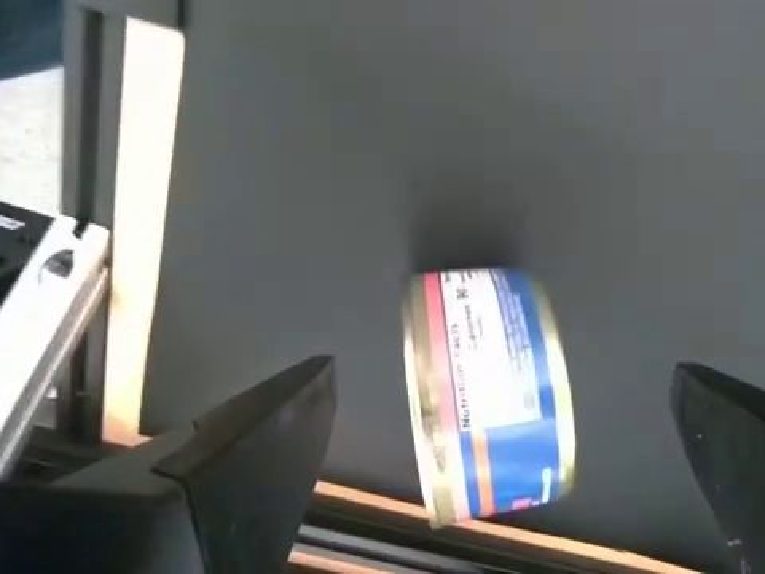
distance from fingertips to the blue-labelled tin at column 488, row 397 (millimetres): 32
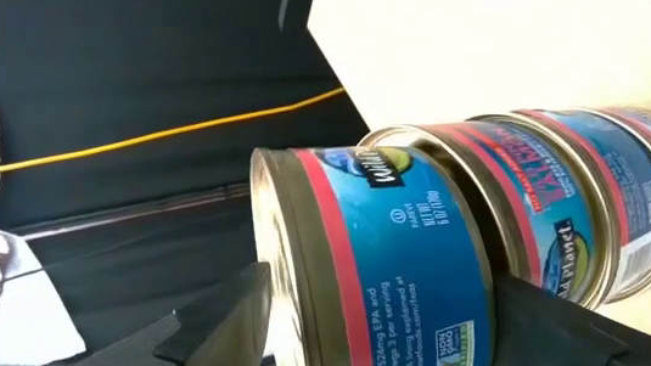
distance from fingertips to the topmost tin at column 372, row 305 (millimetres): 24
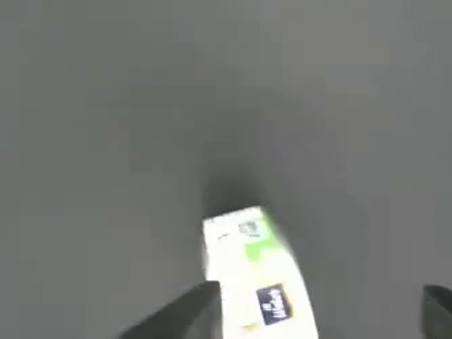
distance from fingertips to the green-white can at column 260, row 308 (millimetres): 46
